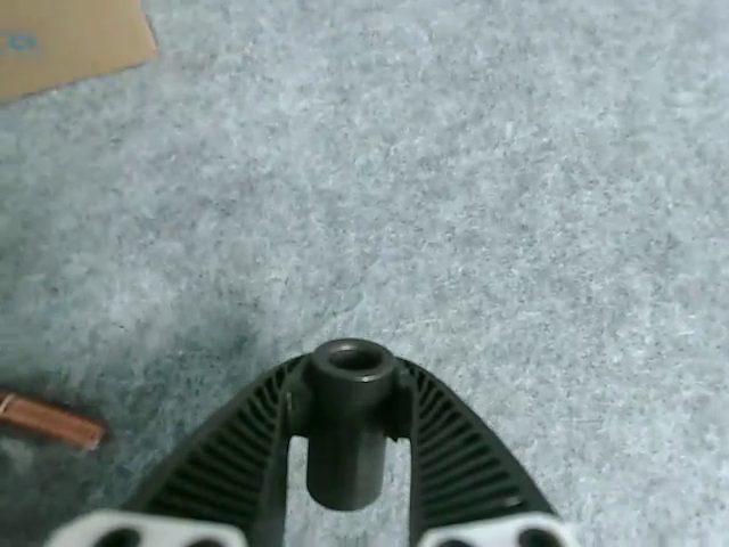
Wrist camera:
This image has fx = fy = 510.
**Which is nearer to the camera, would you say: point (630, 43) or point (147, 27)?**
point (147, 27)

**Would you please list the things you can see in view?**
A gripper with black ribbed fingers, a dark grey hollow cylinder, a reddish-brown stick-like object, a brown cardboard item and a grey surface.

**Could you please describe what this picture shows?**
A black ribbed gripper holds a dark grey hollow cylinder over a mottled grey surface, with a reddish-brown stick-like object at the left edge and a piece of brown cardboard in the top left corner.

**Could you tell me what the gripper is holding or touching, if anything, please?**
A dark grey hollow cylinder.

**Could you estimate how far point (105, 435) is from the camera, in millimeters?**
155 millimetres

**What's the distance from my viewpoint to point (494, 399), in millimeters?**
169 millimetres

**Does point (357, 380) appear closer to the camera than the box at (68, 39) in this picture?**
yes

